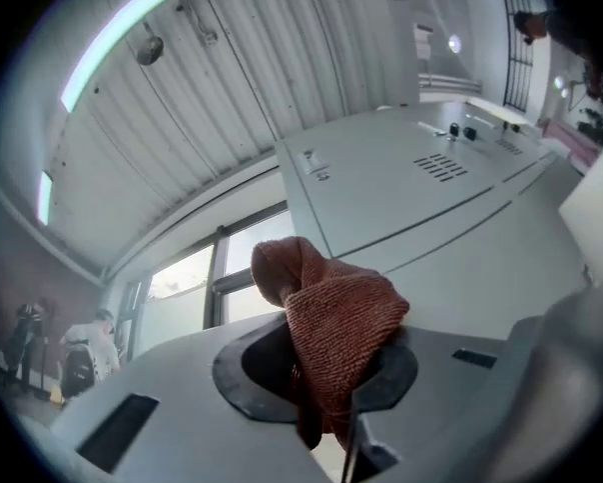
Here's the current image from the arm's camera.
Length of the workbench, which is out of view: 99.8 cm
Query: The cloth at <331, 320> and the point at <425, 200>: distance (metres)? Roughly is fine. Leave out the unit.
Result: 0.17
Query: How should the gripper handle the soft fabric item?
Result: Pinch a thick fold of it firmly and lift slowly so it doesn't slip out.
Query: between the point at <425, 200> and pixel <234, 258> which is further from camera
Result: pixel <234, 258>
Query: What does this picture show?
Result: A wide-angle view from a gripper shows a textured fabric item between dark jaws, with a pale metal cabinet, windows and a ribbed ceiling behind it.
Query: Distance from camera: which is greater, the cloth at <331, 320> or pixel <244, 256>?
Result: pixel <244, 256>
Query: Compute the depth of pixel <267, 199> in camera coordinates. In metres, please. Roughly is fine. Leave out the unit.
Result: 1.35
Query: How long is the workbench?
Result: The workbench is 99.8 cm long.
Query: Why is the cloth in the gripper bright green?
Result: It isn't green; it's reddish-brown.
